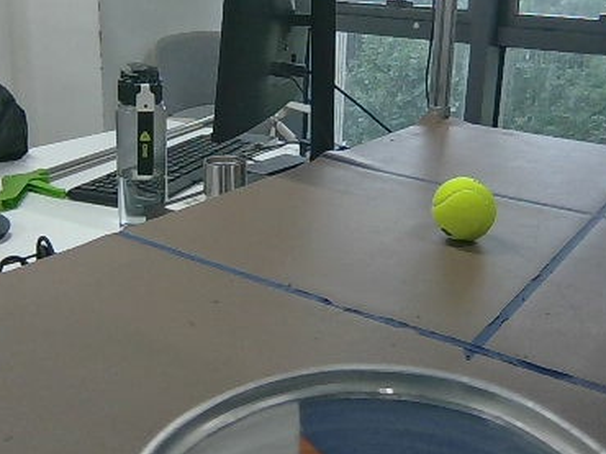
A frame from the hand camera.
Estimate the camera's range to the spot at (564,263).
767 mm.
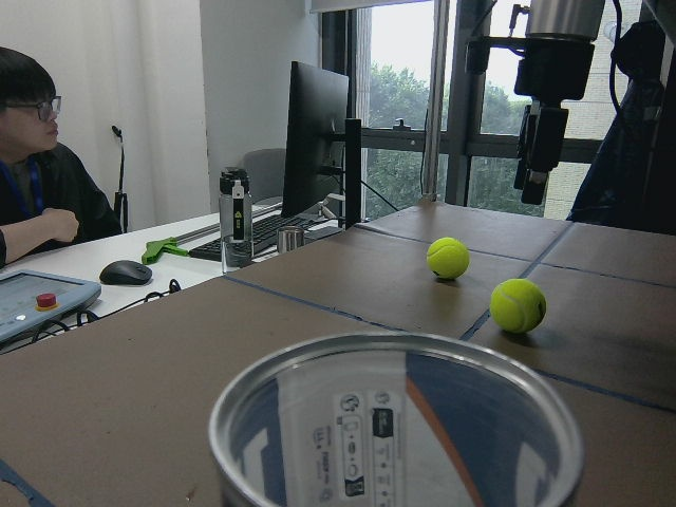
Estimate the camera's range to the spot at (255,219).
1562 mm.
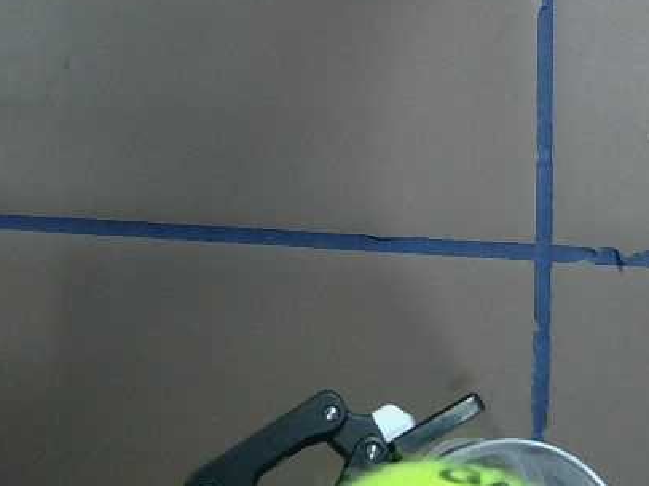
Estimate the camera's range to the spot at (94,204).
488 mm.
